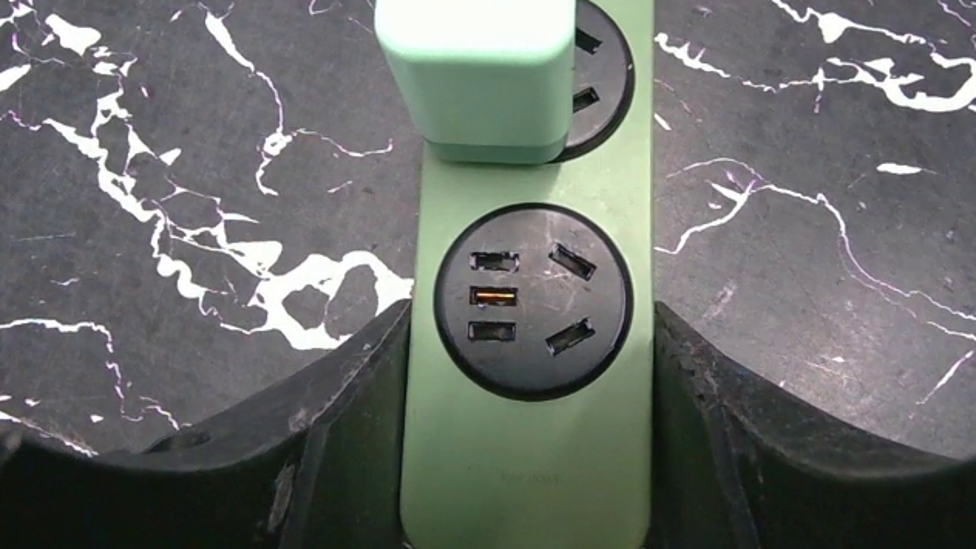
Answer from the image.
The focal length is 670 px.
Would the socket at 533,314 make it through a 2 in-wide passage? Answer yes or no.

Yes.

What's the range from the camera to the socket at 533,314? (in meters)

Approx. 0.12 m.

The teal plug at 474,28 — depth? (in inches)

Approx. 3 in.

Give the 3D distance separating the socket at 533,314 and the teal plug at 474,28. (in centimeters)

Approx. 6 cm.

